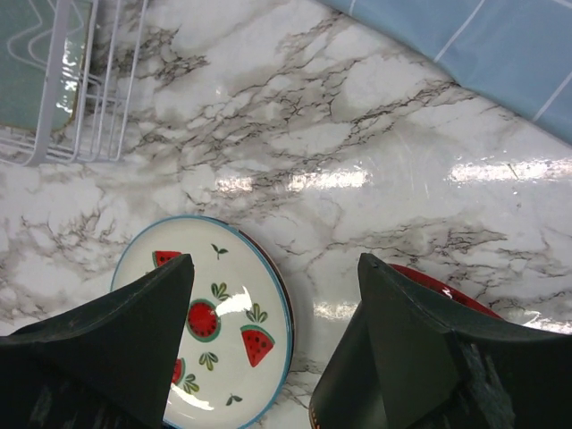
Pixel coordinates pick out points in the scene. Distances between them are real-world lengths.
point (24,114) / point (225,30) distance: 22.6 cm.
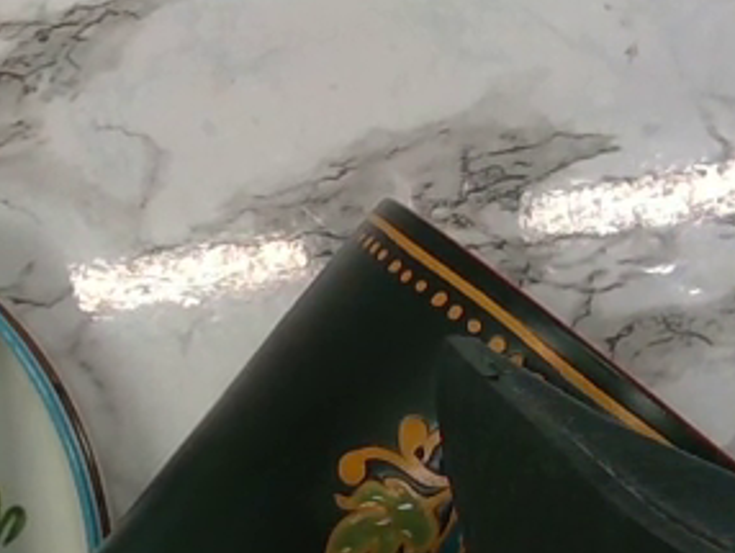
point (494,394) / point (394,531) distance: 5.4 cm.
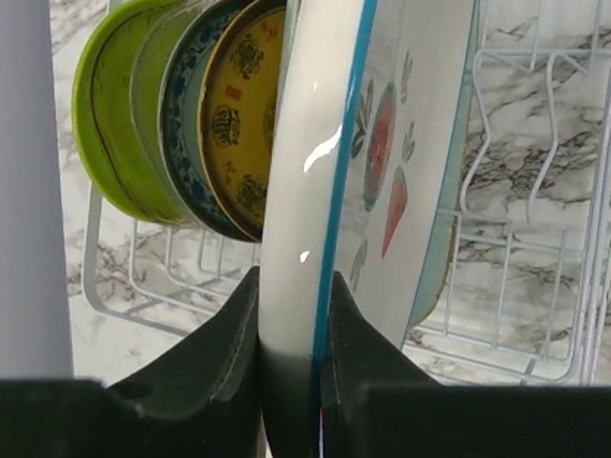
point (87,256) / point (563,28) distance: 33.1 cm.
